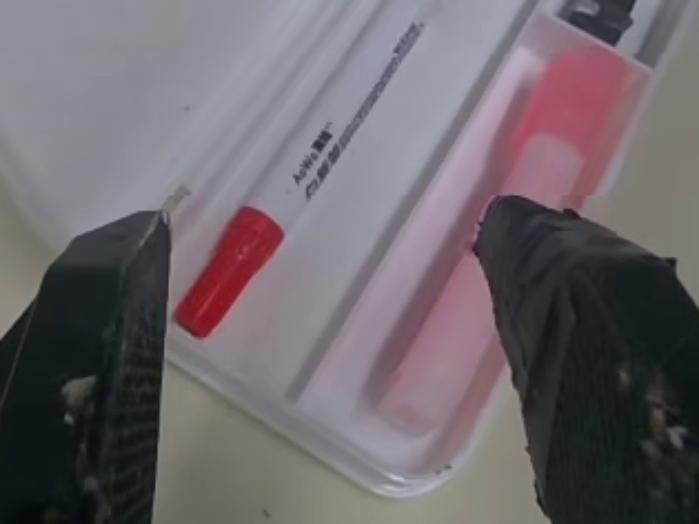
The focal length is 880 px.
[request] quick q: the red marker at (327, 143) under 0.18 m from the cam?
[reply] No.
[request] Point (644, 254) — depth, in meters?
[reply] 0.084 m.
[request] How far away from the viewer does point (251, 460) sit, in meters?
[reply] 0.196 m.
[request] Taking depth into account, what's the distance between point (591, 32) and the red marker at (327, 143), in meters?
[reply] 0.085 m.
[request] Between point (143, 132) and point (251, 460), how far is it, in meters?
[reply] 0.079 m.
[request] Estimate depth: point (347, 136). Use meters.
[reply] 0.229 m.
